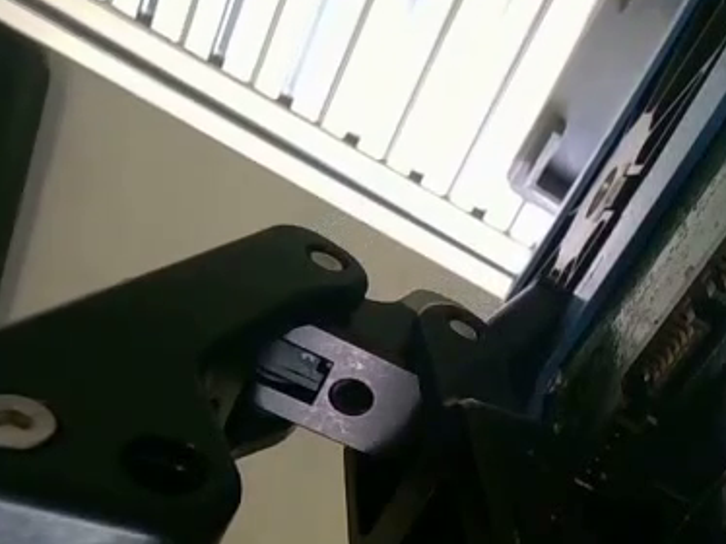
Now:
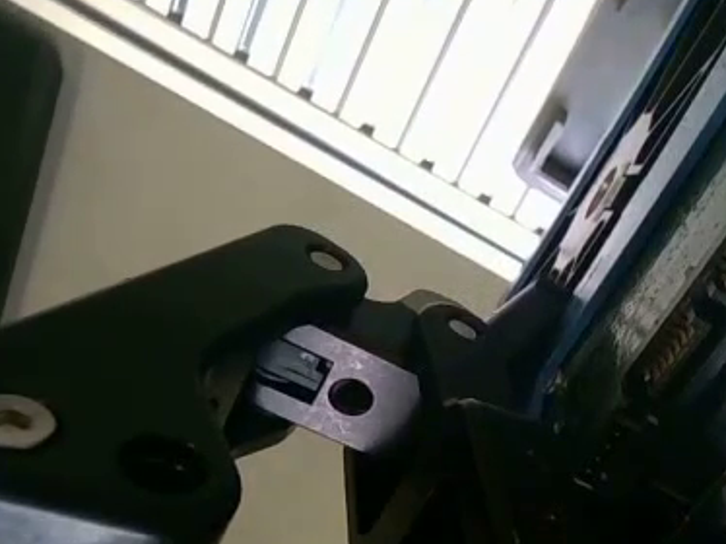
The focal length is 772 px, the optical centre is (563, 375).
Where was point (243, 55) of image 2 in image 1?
[218, 59]
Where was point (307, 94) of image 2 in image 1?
[287, 101]
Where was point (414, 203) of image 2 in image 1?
[402, 217]
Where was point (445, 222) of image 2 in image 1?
[435, 238]
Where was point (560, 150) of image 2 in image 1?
[556, 161]
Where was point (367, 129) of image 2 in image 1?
[352, 139]
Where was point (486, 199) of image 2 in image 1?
[479, 213]
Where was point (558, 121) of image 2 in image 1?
[555, 131]
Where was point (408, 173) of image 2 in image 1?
[396, 186]
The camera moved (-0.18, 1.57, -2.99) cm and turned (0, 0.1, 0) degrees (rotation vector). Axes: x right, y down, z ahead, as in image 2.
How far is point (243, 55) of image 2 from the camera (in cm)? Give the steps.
Match in image 1: (218, 59)
Lens distortion: small
With the camera's turn undone = (218, 59) rotated by (0, -0.1, 0) degrees = (216, 59)
Parallax in x = 216 − 243 = -27 px
Pixels from centre = 216 − 563 = -347 px
Depth = (focal length × move right − pixels from centre × move ahead) ÷ parallax = (772 × (-0.18) − (-347) × (-2.99)) ÷ (-27) = (-138.96 − 1037.53) ÷ (-27) = -1176.49 ÷ (-27) = 43.6 cm
